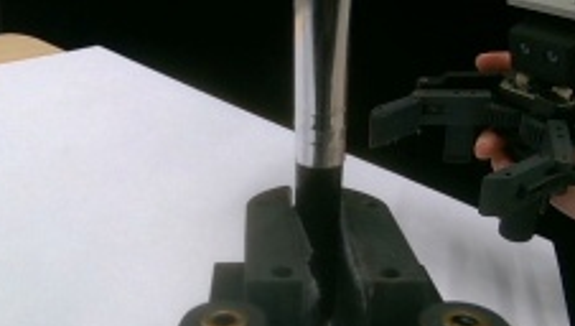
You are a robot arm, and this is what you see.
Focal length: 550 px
What's the distance to the spot at pixel <507, 108> from the camera position, in cm? Digits only.
=> 35.0
Quick one: depth of the brush handle at pixel <321, 59>, in cm? Digits only.
=> 8.2
Which is nearer to the camera, would you say: the spot at pixel <59, 39> or the spot at pixel <337, 294>?
=> spot at pixel <337, 294>
which one closer to camera, the spot at pixel <387, 309> or the spot at pixel <184, 283>?
=> spot at pixel <387, 309>
